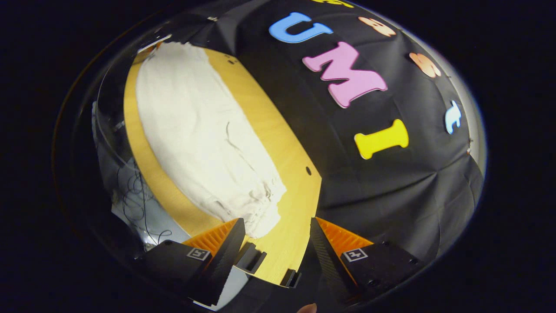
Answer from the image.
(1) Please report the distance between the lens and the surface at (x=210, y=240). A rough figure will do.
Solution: It's about 0.09 metres away.
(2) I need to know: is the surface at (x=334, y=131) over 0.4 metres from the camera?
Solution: Yes.
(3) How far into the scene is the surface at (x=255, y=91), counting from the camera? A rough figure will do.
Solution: 0.69 metres or so.
